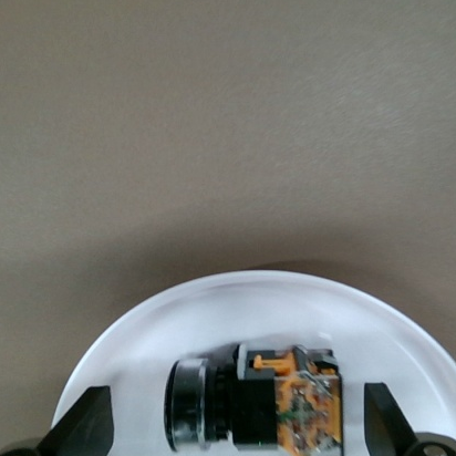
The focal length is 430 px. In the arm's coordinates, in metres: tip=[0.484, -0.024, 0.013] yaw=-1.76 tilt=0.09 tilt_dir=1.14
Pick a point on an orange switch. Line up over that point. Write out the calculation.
Orange switch: pixel (255, 402)
Going straight down, the gripper lands at: (237, 392)
Offset right in the picture ≈ 0.007 m
Offset up in the picture ≈ -0.002 m
Picture right, in the arm's axes = (cos(yaw), sin(yaw)) = (cos(-1.76), sin(-1.76)) = (-0.188, -0.982)
Picture up, in the arm's axes = (-sin(yaw), cos(yaw)) = (0.982, -0.188)
Move = offset right × picture right + offset up × picture up = 0.007 × (-0.188, -0.982) + (-0.002) × (0.982, -0.188) = (-0.003, -0.006) m
Target = tip + move = (0.484, -0.024) + (-0.003, -0.006) = (0.481, -0.030) m
Length of the move = √((-0.003)² + (-0.006)²) = 0.007 m
Already lined up (within 0.02 m)? 0.007 < 0.02, so yes
